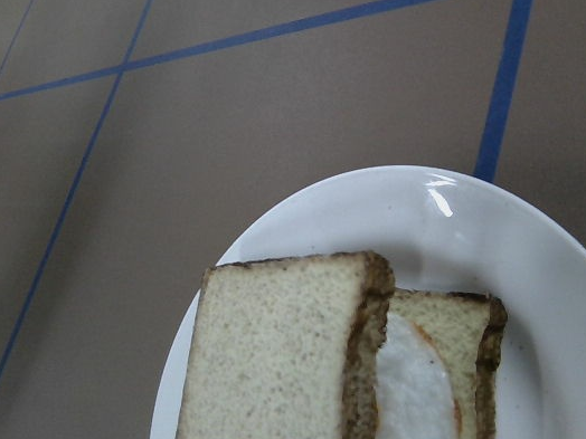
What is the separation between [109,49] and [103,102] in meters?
0.079

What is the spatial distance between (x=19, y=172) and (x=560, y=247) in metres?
0.583

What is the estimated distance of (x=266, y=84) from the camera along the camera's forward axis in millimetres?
366

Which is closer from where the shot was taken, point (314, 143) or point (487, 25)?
point (487, 25)

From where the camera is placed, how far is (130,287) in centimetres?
37.7

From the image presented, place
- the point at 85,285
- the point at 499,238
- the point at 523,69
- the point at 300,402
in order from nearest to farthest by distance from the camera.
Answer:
the point at 300,402 < the point at 499,238 < the point at 523,69 < the point at 85,285

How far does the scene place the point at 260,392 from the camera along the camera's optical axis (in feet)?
0.490

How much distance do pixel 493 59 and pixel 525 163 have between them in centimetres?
6.3

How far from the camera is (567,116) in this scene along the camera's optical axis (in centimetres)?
22.3

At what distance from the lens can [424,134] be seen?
0.875 feet

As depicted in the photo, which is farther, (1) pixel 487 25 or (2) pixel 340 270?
(1) pixel 487 25

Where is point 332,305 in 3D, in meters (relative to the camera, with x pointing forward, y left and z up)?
(0.145, -0.011, -0.024)

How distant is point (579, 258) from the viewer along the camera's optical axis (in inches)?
6.69

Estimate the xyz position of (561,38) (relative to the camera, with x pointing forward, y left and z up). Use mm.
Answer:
(239, -125, 84)

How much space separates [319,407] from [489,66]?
196mm

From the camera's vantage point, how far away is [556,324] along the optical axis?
0.175m

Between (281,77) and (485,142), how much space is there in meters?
0.164

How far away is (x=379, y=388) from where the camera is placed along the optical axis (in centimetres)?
15.8

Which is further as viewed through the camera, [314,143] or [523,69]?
[314,143]

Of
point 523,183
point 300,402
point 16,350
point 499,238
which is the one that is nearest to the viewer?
point 300,402

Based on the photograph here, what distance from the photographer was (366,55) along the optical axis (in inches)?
12.38

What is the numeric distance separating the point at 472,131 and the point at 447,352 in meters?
0.121

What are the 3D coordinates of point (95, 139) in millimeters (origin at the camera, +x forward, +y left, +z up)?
(502, 190, 78)
